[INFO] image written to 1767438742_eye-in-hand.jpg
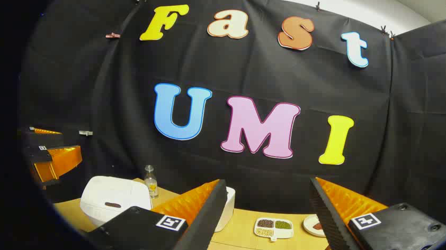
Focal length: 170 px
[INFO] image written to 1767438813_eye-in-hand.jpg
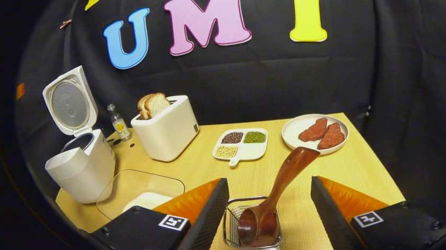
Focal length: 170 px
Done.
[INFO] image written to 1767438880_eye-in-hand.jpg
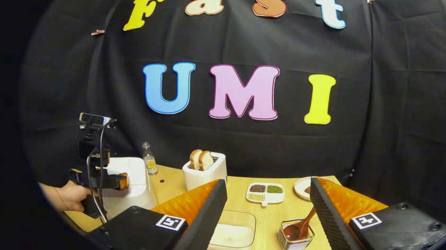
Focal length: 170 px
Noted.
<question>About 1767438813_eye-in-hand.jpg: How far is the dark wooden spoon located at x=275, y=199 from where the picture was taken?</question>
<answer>Estimated at 19.4 cm.</answer>
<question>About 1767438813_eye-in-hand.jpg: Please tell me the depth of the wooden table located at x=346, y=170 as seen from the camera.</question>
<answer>Close to 28.5 cm.</answer>
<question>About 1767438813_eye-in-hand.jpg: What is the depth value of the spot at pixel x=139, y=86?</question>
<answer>Depth: 76.8 cm.</answer>
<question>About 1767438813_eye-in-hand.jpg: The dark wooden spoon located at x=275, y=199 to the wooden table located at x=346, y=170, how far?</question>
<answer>~21.7 cm</answer>
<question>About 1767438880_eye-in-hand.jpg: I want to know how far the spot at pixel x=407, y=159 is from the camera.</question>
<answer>The spot at pixel x=407, y=159 sits about 44.2 cm away.</answer>
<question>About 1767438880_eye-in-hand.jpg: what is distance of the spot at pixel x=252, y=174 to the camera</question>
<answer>It's 91.7 cm away.</answer>
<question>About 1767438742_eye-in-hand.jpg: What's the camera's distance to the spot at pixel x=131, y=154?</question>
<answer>Roughly 89.6 cm.</answer>
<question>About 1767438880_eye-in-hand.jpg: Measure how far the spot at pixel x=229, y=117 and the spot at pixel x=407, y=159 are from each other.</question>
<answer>Just about 98.7 cm.</answer>
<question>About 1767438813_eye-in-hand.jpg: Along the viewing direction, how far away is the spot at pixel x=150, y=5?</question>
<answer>Close to 54.3 cm.</answer>
